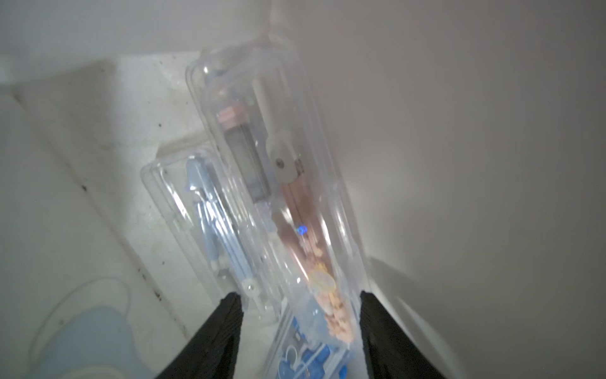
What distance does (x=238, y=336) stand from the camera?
9.3 cm

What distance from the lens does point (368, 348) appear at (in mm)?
86

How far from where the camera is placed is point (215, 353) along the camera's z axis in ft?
0.225

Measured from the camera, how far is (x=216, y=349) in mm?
69

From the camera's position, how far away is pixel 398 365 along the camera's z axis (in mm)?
61

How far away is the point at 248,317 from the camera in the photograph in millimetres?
197

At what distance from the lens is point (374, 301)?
0.287 feet
